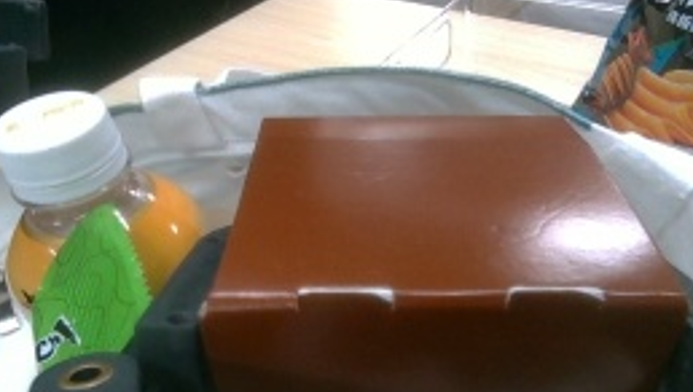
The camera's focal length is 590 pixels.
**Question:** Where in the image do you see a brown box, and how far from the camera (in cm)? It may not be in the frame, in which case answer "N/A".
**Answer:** column 436, row 304, 6.7 centimetres

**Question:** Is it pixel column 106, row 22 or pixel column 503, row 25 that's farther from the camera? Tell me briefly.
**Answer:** Pixel column 106, row 22 is further.

